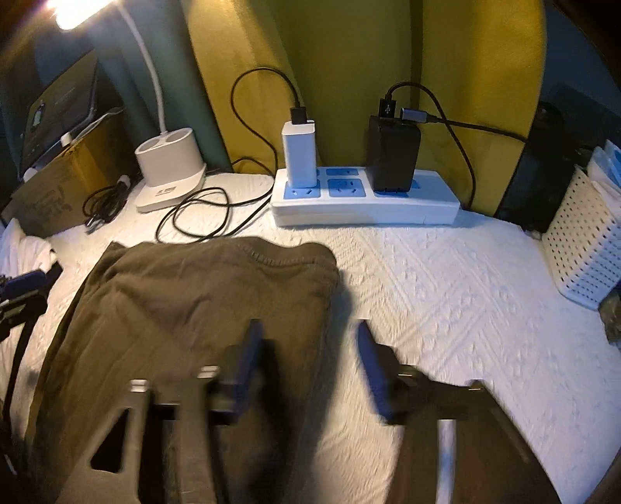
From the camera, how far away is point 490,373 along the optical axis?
0.392ft

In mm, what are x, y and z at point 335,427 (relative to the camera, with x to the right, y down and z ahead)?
(15, 95, 115)

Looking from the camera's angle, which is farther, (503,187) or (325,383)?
(503,187)

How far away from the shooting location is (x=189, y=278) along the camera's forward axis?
0.156 m

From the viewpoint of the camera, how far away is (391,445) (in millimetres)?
103

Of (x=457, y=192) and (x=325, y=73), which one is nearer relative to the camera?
(x=325, y=73)

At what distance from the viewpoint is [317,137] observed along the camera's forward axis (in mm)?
225

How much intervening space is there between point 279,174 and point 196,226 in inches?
4.12

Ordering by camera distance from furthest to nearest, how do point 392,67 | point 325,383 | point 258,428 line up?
1. point 392,67
2. point 325,383
3. point 258,428

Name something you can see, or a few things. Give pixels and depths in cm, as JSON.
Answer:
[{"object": "garment", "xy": [186, 295], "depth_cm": 15.0}]

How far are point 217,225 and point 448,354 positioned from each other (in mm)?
236

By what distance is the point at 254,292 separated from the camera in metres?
0.152

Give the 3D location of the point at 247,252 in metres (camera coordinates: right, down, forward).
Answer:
(-0.046, -0.009, 0.174)

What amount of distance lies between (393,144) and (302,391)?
0.623ft

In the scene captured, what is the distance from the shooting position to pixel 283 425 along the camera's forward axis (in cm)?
10.3

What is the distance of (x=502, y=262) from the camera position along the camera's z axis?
180 millimetres

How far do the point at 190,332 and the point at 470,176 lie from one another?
0.288 metres

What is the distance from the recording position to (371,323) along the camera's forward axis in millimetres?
157
